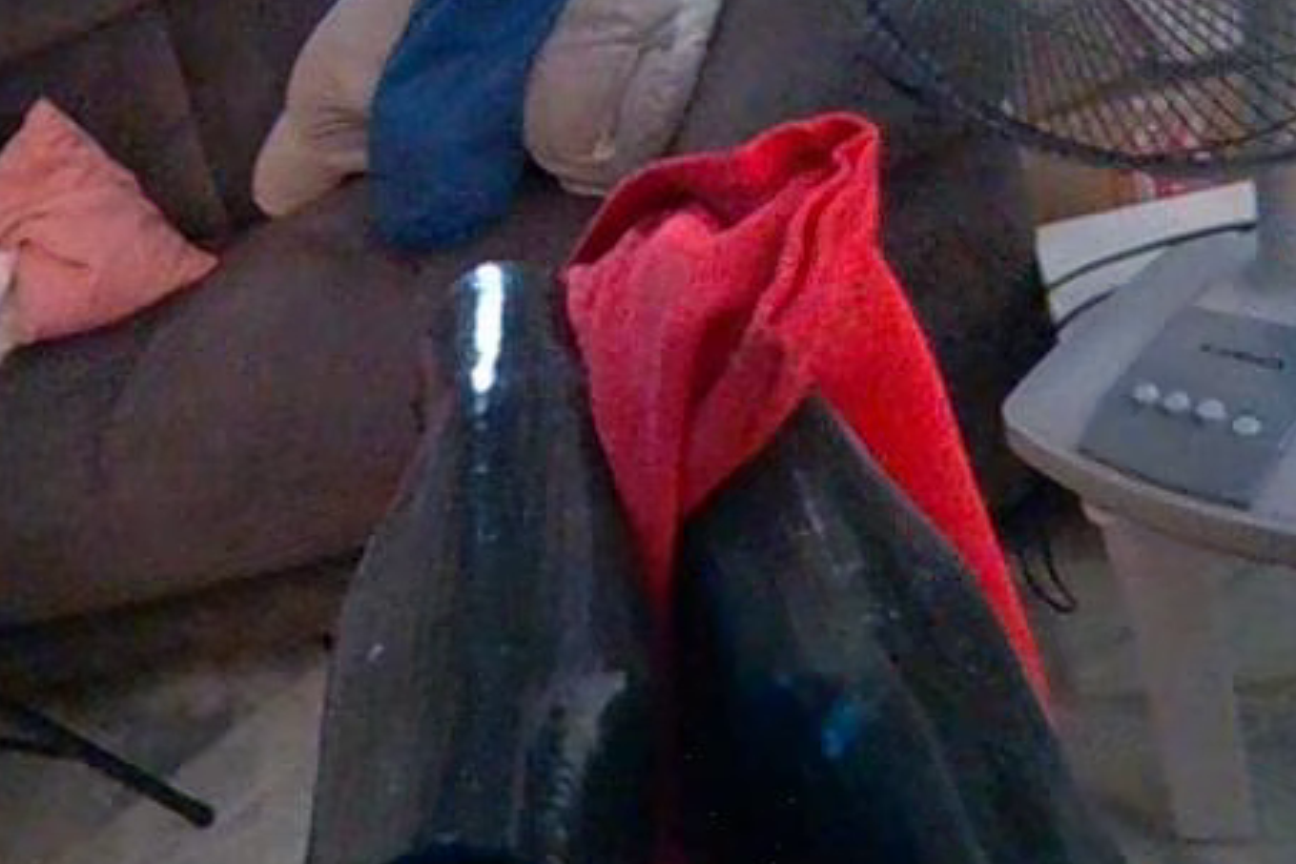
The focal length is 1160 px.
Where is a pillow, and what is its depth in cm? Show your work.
Location: (619, 67)
Edge pixels: (565, 15), (696, 80)
Size in the image = sqrt((696 - 565)^2 + (80 - 15)^2) = 146 px
Physical size ≈ 12.3 cm
Distance from the camera = focal length * physical size / size in the image = 1160 * 12.3 / 146 = 97.7 cm
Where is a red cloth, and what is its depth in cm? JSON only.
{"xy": [733, 293], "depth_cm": 6.9}
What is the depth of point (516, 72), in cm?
99.4
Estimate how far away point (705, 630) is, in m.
0.060
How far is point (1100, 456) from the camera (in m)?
0.657
